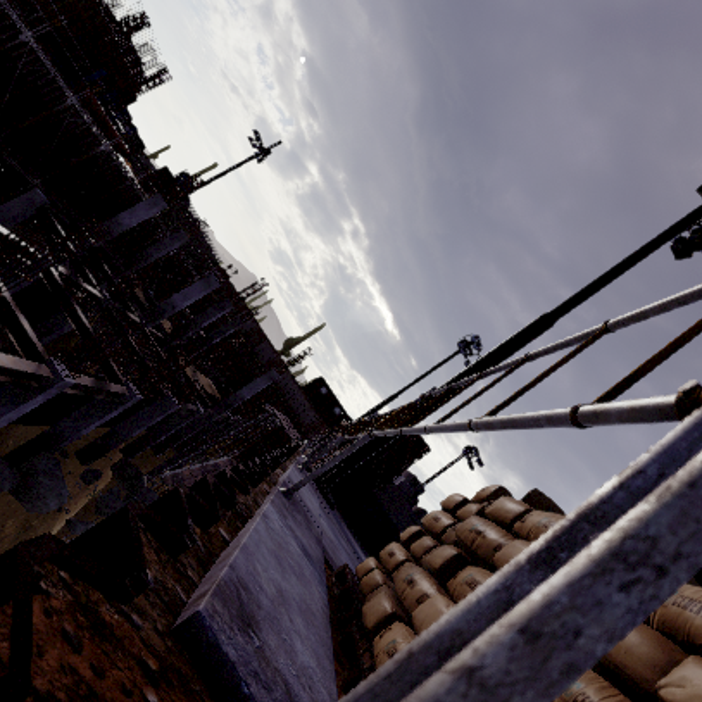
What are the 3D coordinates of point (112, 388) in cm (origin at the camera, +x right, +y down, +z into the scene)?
(-653, 104, 1574)

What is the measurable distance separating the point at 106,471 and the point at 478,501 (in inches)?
1839

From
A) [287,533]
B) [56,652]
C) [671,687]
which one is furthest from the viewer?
[287,533]

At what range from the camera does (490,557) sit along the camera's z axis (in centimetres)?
244

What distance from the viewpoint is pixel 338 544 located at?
21.0ft

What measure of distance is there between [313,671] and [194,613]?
769 millimetres

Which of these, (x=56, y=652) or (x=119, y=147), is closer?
(x=56, y=652)

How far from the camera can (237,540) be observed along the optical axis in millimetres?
2218

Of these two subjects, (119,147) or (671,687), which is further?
(119,147)

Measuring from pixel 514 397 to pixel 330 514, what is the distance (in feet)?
24.2

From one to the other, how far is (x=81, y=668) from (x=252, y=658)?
629mm

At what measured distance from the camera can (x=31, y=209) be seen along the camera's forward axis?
23.0 m

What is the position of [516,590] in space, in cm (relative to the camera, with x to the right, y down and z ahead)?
(15, 21, 48)

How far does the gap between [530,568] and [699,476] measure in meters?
0.19

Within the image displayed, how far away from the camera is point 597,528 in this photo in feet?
1.60

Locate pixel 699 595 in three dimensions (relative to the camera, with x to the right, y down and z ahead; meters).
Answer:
(0.99, 0.69, 1.52)

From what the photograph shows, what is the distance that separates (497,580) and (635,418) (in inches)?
13.9

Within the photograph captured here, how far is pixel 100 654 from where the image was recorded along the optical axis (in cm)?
89

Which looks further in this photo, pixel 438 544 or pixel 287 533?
pixel 438 544

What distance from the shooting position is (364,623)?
2.65 m

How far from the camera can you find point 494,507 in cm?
287

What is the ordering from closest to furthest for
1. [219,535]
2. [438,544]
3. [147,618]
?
[147,618] < [219,535] < [438,544]

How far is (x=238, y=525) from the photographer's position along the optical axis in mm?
2593
